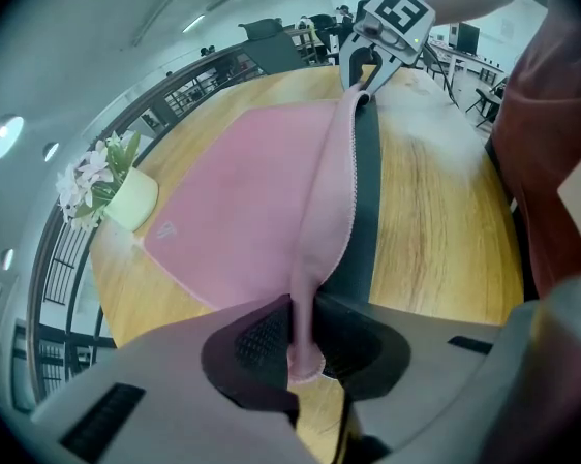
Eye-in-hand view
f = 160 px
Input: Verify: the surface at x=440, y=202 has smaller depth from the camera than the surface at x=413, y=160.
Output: yep
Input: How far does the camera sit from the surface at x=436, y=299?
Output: approximately 8.9 cm
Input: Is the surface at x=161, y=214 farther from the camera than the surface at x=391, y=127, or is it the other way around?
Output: the surface at x=161, y=214
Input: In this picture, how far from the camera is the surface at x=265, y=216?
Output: approximately 16.6 cm
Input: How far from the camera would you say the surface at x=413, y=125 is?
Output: approximately 16.5 cm
